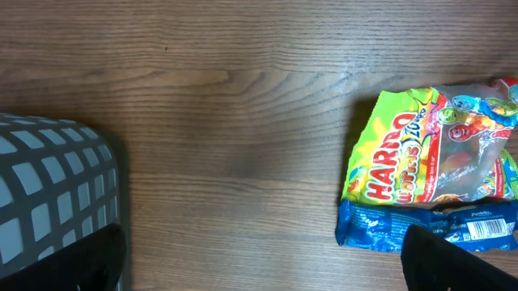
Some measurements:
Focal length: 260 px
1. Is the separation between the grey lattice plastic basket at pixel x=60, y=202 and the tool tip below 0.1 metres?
no
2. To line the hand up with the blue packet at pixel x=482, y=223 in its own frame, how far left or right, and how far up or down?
right: 0.226 metres / down: 0.114 metres
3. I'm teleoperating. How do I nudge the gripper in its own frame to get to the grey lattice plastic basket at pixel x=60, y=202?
left: 0.149 metres / down: 0.052 metres / forward: 0.086 metres
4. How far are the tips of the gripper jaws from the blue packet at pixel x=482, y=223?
approx. 0.285 metres
